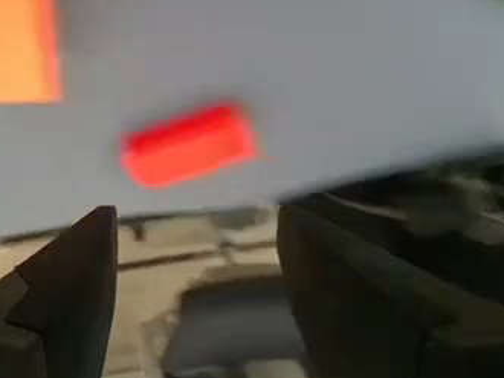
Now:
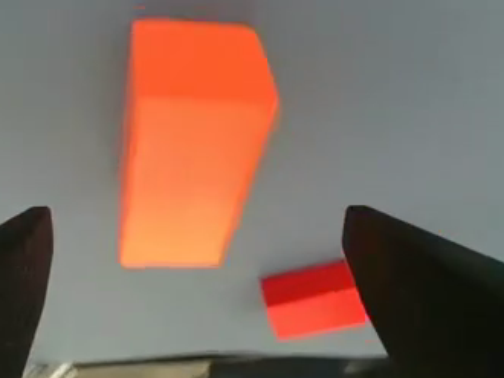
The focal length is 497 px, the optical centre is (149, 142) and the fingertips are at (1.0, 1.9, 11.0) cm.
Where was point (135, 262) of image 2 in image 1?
out of view
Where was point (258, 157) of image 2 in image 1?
out of view
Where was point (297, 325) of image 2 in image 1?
[165, 172]
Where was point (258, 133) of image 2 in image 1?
out of view
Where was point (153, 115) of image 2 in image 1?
out of view
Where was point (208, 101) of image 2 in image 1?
out of view
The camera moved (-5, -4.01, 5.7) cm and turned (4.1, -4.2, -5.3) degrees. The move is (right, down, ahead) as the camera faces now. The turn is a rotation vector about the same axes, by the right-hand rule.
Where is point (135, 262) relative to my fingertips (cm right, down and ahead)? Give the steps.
Match in image 1: out of view, so can't triangulate
Depth by eye ~ 13.4 cm
Right of the camera = (x - centre x) * depth / focal length = (135 - 149) * 13.4 / 497 = -0.4 cm
Down from the camera = (y - centre y) * depth / focal length = (262 - 142) * 13.4 / 497 = 3.2 cm
From the fingertips = (right, down, depth) - fingertips = (-0.4, 3.2, 13.4) - (1.0, 1.9, 11.0) = (-1.4, 1.3, 2.4) cm
Between the fingers? no
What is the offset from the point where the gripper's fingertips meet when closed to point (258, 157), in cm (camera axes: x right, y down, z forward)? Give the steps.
Match in image 1: out of view, so can't triangulate
Depth by eye ~ 11.1 cm
Right of the camera = (x - centre x) * depth / focal length = (258 - 149) * 11.1 / 497 = 2.4 cm
Down from the camera = (y - centre y) * depth / focal length = (157 - 142) * 11.1 / 497 = 0.3 cm
From the fingertips = (right, down, depth) - fingertips = (2.4, 0.3, 11.1) - (1.0, 1.9, 11.0) = (1.4, -1.6, 0.1) cm
Between the fingers? maybe
